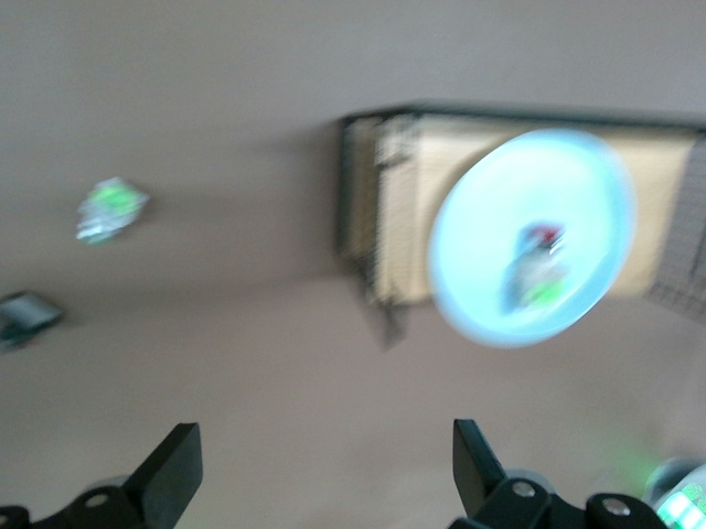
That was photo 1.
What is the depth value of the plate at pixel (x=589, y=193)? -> approx. 0.366 m
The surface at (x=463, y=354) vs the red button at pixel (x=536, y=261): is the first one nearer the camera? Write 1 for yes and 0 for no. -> 0
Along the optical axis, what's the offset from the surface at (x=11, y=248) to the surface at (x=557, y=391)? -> approx. 0.213 m
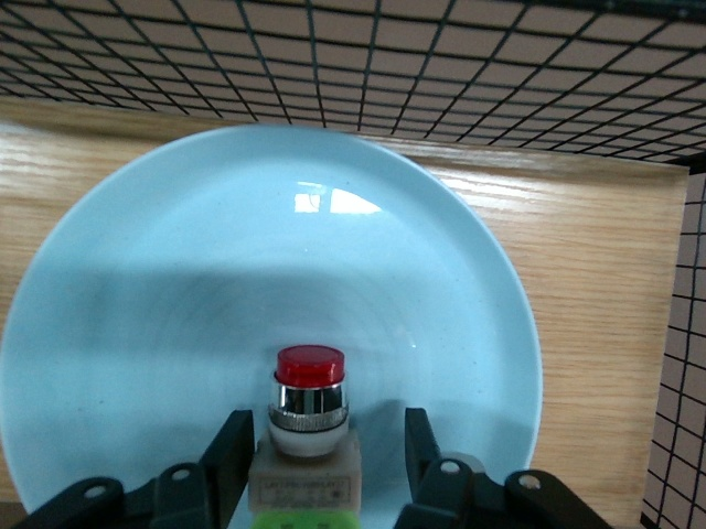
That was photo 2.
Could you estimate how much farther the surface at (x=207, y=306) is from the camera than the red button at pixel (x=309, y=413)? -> approx. 0.022 m
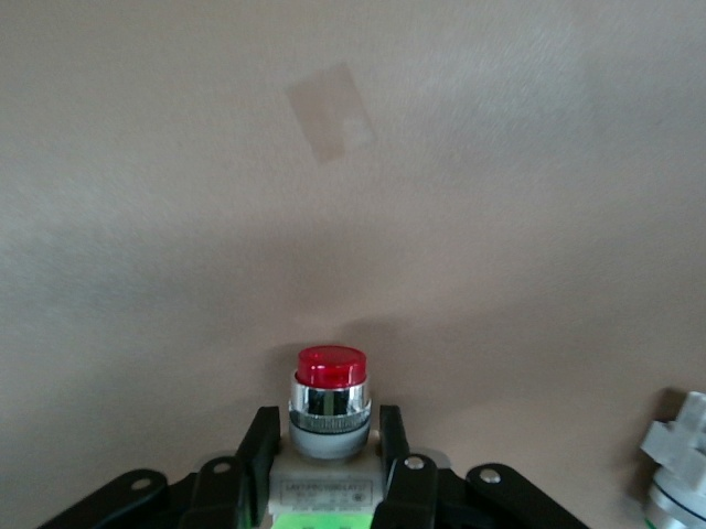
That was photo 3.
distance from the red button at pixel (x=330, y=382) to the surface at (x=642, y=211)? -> approx. 0.138 m
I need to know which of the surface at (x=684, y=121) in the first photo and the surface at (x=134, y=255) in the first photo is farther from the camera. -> the surface at (x=684, y=121) in the first photo
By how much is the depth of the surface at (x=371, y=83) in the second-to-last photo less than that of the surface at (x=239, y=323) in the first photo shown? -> 0.405 m
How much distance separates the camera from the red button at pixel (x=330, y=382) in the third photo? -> approx. 0.138 m
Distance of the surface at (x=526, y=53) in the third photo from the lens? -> approx. 0.152 m
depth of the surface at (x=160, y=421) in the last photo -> approx. 0.171 m
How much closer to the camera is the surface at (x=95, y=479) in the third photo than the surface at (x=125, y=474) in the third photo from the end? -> 0.397 m
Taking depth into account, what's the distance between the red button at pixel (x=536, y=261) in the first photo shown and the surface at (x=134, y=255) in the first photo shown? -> approx. 0.424 m
